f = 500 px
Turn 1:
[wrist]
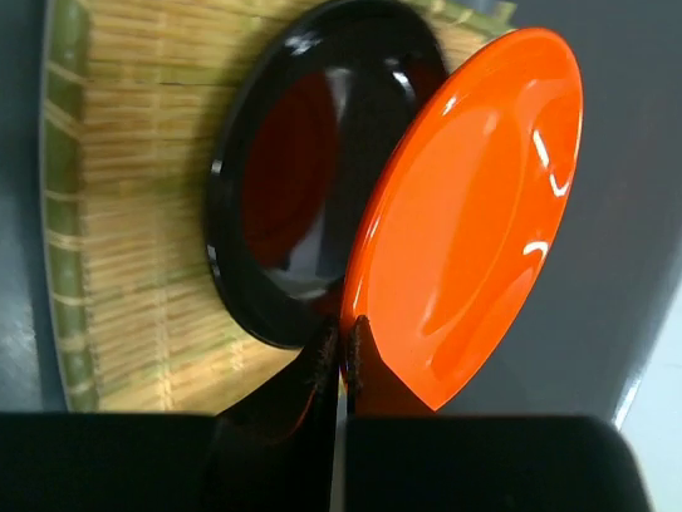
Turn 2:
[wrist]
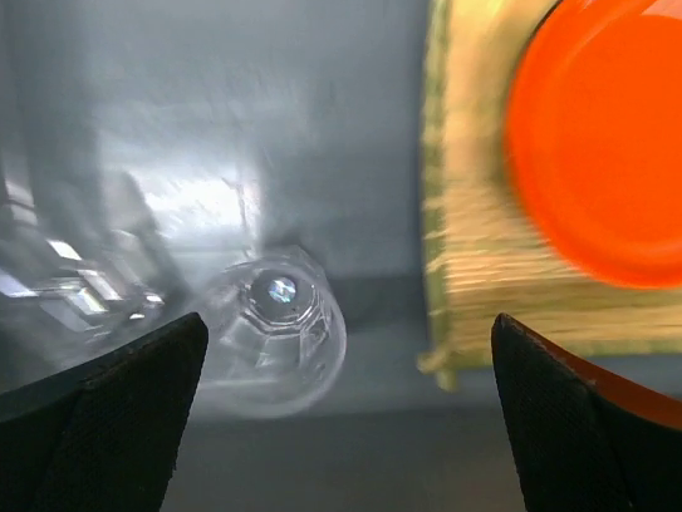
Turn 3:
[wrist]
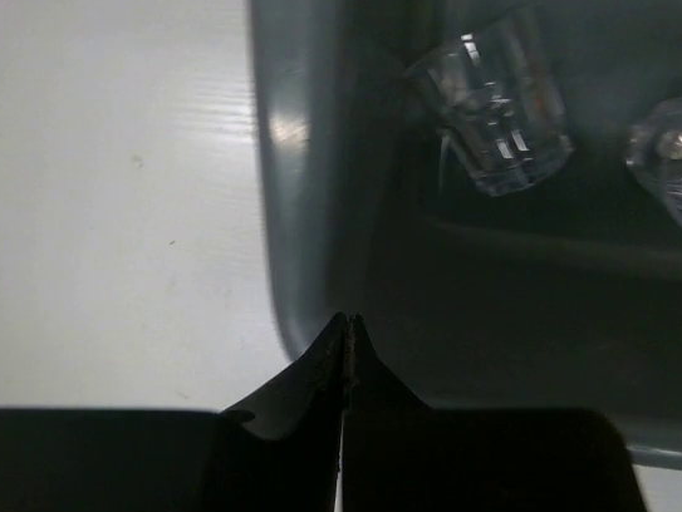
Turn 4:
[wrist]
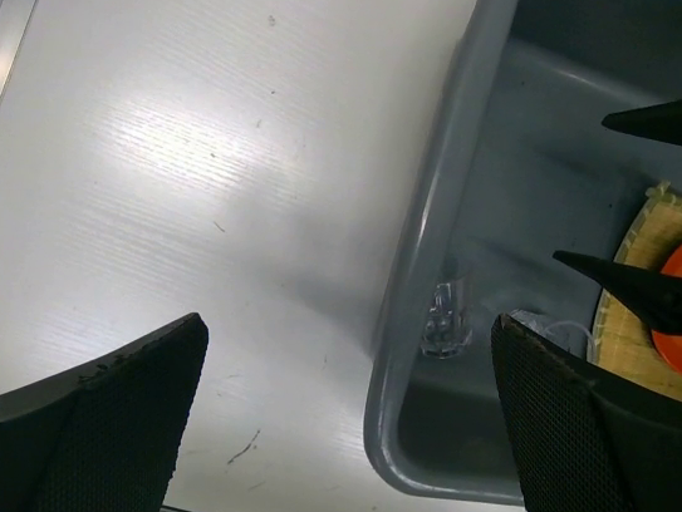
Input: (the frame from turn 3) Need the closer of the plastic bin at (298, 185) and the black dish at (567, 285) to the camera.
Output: The plastic bin.
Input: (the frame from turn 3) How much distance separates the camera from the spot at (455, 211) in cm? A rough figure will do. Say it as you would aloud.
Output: Twenty-eight centimetres.
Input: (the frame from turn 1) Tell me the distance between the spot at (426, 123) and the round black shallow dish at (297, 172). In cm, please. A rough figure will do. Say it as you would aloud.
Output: Eight centimetres.
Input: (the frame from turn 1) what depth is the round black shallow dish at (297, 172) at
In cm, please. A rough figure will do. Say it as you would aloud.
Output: Twenty centimetres.
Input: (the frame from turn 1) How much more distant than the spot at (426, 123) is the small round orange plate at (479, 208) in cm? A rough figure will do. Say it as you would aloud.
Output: Seven centimetres.
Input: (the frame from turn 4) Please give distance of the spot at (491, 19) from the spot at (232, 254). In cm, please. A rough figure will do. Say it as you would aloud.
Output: Twenty-six centimetres.
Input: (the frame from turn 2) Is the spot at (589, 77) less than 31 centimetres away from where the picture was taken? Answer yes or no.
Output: Yes.
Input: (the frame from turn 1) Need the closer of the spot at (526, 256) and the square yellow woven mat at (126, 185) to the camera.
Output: The square yellow woven mat at (126, 185).
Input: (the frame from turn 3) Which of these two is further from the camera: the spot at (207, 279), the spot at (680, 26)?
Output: The spot at (207, 279).
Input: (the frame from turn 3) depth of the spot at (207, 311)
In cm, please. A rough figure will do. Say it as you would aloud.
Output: Thirty-four centimetres.
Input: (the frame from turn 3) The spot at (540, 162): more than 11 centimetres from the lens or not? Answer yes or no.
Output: Yes.
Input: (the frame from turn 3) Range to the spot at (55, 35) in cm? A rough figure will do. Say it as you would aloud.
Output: Thirty centimetres.
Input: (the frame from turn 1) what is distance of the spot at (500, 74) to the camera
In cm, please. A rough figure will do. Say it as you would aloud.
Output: Sixteen centimetres.
